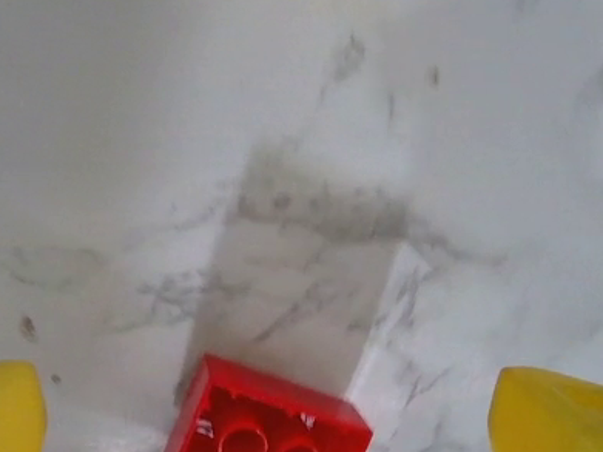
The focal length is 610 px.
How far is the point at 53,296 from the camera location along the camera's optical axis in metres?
0.16

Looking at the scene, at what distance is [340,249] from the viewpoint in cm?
17.9

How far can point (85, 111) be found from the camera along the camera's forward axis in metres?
0.16

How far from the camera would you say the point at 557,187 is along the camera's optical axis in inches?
7.56

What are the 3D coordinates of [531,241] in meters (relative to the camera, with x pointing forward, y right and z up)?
(0.193, 0.071, -0.005)

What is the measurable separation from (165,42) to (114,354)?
8.8cm

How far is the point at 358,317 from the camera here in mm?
183

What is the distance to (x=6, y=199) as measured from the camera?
6.12 inches

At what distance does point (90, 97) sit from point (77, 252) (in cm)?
4.2

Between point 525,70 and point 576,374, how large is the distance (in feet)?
0.33

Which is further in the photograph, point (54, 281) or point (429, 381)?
point (429, 381)

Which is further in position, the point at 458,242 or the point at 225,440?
the point at 458,242

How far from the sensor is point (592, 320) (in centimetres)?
20.2

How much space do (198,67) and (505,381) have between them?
11.2cm

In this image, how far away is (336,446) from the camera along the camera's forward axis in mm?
165

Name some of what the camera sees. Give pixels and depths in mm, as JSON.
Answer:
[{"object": "red lego", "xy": [267, 443], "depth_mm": 162}]

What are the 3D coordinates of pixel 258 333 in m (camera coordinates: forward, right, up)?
(0.177, -0.013, -0.031)
